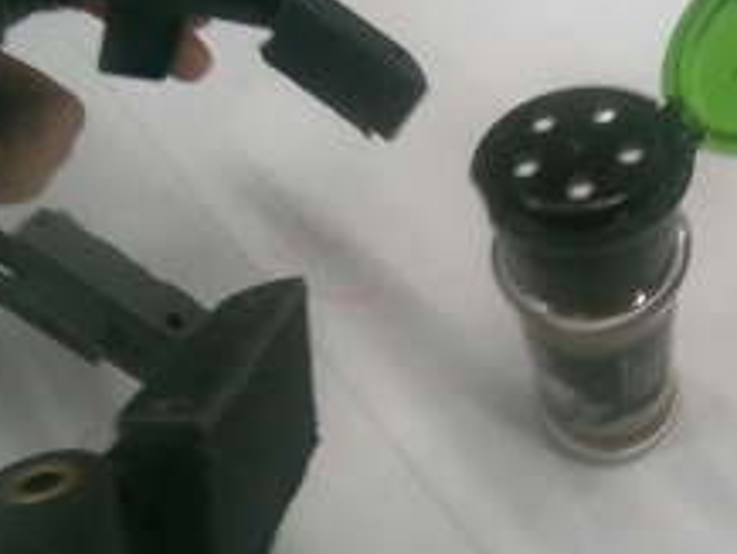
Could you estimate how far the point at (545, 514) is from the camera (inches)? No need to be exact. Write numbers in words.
eight inches
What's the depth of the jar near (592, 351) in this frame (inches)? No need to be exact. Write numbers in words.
six inches
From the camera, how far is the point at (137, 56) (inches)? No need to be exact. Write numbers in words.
eight inches
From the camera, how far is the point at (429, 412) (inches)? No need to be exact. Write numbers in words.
nine inches
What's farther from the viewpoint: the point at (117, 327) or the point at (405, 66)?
the point at (405, 66)
